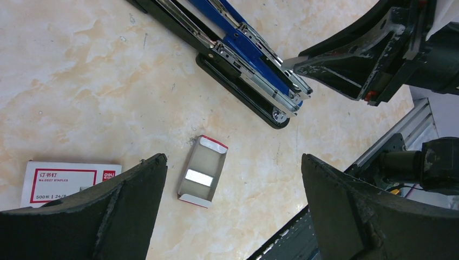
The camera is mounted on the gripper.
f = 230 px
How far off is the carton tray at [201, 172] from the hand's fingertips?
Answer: Looks like 5.0 inches.
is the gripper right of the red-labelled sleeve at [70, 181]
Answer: yes
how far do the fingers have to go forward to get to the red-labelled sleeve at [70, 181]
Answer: Approx. 0.4 inches.
